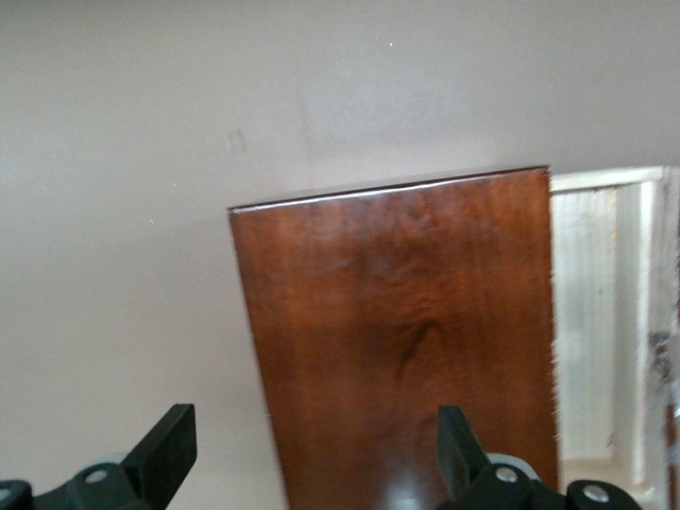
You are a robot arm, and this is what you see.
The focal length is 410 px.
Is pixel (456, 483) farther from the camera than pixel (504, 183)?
no
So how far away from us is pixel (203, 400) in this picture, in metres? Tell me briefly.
0.63 metres.
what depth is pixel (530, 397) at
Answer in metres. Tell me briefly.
0.35 metres from the camera.
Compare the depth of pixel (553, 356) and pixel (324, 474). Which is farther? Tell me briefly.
My answer is pixel (324, 474).
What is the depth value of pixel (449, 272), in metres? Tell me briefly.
Pixel (449, 272) sits about 0.33 metres away.
